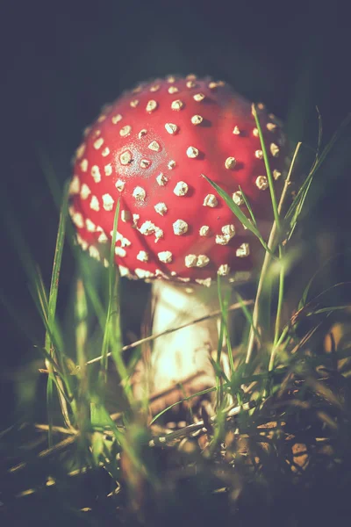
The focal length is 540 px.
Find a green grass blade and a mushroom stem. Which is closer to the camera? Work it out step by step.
Green grass blade: pixel (268, 169), depth ≈ 14.9 cm
Mushroom stem: pixel (182, 342), depth ≈ 20.0 cm
Compare the depths: 14.9 < 20.0
Closer: green grass blade
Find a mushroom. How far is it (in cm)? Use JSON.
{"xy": [177, 207], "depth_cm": 15.8}
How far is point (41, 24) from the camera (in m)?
0.23
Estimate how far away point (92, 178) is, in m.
0.17
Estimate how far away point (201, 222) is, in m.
0.16
